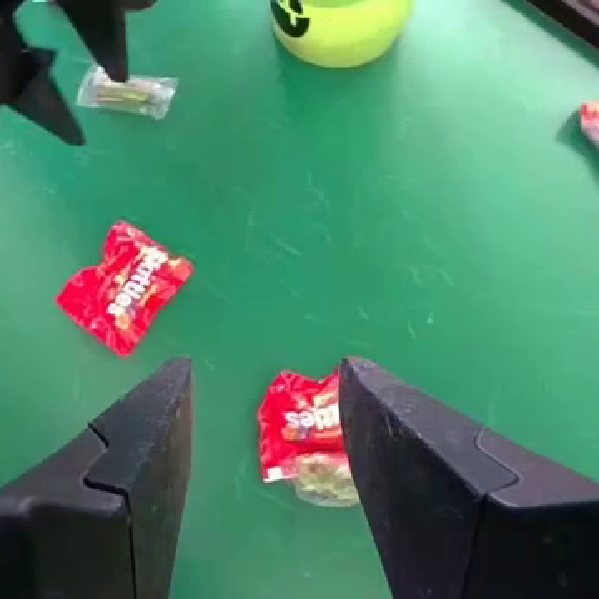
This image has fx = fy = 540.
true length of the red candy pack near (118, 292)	8 cm
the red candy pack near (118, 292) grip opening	5 cm
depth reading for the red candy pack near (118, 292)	38 cm
